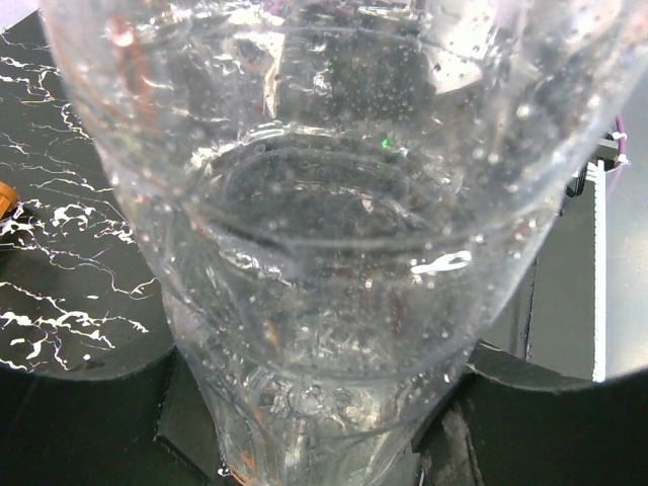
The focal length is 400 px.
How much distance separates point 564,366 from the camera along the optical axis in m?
0.346

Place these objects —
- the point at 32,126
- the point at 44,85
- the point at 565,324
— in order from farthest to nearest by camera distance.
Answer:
the point at 44,85, the point at 32,126, the point at 565,324

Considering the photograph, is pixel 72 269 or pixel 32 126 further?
pixel 32 126

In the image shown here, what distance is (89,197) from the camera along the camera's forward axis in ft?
1.431

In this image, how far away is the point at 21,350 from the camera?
346 millimetres

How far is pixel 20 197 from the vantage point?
0.435 metres

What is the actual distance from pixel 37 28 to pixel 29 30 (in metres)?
0.012

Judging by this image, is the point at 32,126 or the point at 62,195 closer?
the point at 62,195

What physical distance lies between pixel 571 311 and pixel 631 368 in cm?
6.5

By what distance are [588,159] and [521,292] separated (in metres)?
0.225

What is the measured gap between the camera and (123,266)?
0.392 m

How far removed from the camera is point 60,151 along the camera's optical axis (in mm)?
473

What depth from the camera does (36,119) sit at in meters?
0.501

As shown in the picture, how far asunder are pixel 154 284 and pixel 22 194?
0.667 feet

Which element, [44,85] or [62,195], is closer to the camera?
[62,195]

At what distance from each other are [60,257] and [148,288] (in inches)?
4.03

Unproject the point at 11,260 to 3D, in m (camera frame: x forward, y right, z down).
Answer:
(0.392, -0.316, 0.014)

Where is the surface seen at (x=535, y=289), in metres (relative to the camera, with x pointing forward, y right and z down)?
(0.385, 0.206, 0.042)

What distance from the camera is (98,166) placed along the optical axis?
1.512ft

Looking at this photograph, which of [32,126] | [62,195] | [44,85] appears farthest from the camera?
[44,85]

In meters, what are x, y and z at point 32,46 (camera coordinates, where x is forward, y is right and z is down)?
(0.584, -0.437, -0.300)

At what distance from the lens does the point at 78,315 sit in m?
0.364

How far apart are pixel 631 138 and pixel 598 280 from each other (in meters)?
0.241
